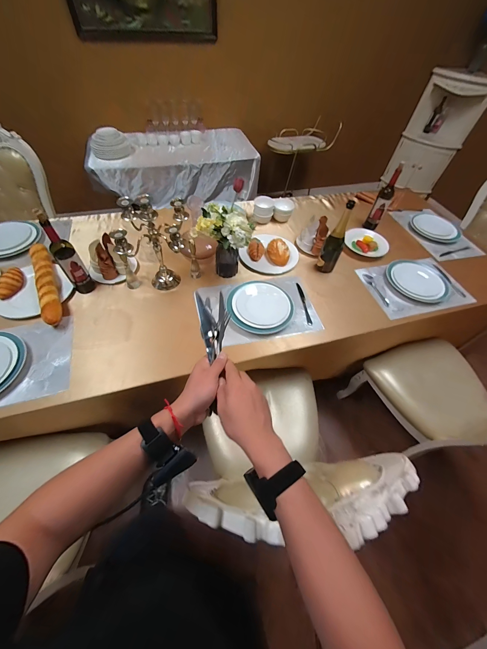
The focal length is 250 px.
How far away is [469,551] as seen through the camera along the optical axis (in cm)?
139.7

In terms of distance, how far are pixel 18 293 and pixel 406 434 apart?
1.901m

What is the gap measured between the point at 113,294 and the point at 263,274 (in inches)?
25.98

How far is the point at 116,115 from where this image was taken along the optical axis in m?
2.050

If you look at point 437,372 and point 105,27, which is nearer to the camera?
point 437,372

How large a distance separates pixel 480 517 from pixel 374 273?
158.6 cm

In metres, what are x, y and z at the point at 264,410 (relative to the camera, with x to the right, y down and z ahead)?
(0.033, 0.134, 0.391)

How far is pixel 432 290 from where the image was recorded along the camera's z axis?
1111mm

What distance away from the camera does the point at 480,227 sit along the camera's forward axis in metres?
1.750

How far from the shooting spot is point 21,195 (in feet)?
5.030

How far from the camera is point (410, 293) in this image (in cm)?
114.0

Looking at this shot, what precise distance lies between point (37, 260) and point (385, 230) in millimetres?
1758

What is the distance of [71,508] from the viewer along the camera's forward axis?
0.316 meters

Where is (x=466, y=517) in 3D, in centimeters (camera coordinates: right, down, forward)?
(130.3, 112.9, 147.1)

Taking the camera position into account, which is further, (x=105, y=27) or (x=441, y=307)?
(x=105, y=27)

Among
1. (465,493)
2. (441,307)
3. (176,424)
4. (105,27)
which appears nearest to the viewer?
(176,424)

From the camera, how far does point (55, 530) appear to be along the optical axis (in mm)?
309

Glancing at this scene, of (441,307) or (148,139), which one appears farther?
(148,139)

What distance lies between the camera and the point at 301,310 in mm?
1036

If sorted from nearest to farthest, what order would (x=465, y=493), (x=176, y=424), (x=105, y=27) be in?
(x=176, y=424), (x=465, y=493), (x=105, y=27)

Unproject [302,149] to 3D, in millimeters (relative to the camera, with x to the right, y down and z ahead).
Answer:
(520, -1557, 2235)

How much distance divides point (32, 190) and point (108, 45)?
1200 millimetres

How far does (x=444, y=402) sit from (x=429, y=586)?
38.96 inches
